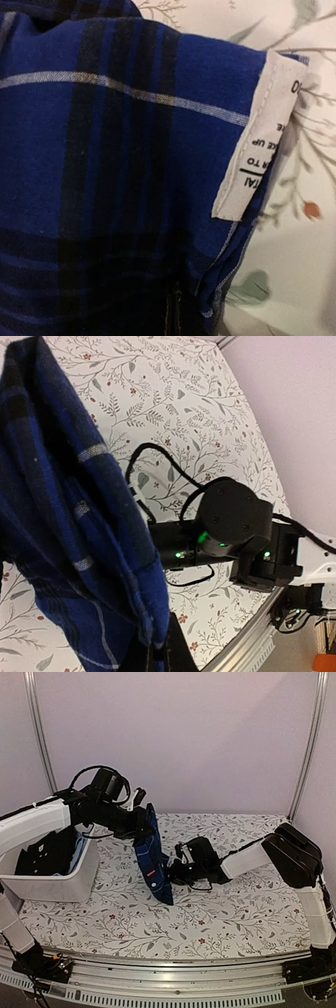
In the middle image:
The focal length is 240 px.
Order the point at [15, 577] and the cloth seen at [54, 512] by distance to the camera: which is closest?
The point at [15, 577] and the cloth seen at [54, 512] differ in depth, and the closer of them is the cloth seen at [54, 512].

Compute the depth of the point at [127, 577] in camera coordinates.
The depth of the point at [127, 577] is 7.5 centimetres.

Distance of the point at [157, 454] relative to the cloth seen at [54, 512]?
The segment joining the cloth seen at [54, 512] and the point at [157, 454] has a length of 33.7 centimetres.

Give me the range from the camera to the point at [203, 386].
Looking through the camera, the point at [203, 386] is about 51.9 centimetres away.

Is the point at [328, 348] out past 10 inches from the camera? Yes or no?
Yes.

